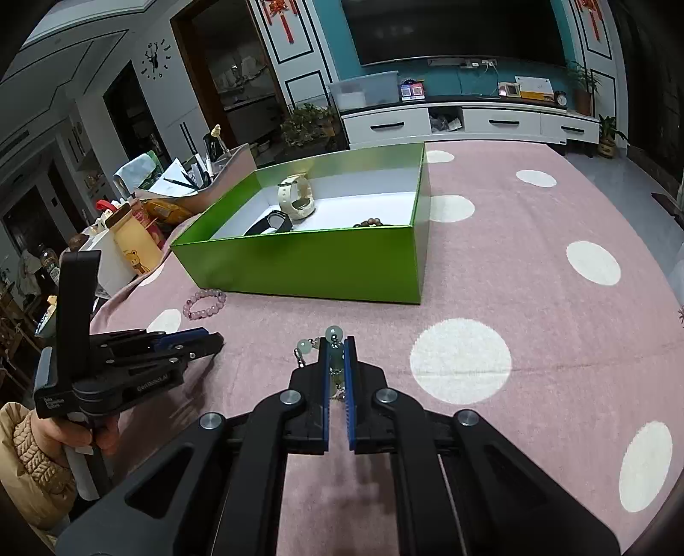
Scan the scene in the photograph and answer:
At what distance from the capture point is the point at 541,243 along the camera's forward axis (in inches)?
8.34

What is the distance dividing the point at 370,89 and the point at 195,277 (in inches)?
69.07

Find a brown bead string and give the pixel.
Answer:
[371,222]

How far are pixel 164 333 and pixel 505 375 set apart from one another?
0.28m

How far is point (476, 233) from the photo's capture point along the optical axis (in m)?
0.25

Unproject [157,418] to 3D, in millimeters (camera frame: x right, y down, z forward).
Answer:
(-172, 134, 179)

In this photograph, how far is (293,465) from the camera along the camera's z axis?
0.14 meters

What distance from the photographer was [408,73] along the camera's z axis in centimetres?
148.7

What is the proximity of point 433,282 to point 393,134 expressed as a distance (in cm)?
174.1

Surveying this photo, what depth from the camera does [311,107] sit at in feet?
5.62

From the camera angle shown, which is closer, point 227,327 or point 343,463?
point 343,463

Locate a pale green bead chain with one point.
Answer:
[332, 335]

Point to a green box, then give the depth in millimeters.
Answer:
[308, 261], 209 millimeters

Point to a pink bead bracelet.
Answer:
(203, 303)

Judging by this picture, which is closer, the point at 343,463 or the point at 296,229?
the point at 343,463

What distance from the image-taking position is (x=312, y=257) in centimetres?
20.5

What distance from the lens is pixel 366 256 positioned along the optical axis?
187 mm

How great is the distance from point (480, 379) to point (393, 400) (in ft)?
0.37

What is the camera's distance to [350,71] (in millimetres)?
1581

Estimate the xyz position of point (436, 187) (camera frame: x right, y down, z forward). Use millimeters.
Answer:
(141, -129, 344)

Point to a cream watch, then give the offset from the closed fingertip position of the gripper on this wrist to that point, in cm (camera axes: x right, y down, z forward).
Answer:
(296, 202), offset (-6.1, -14.4, 23.5)

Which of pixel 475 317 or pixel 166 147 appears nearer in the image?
pixel 475 317
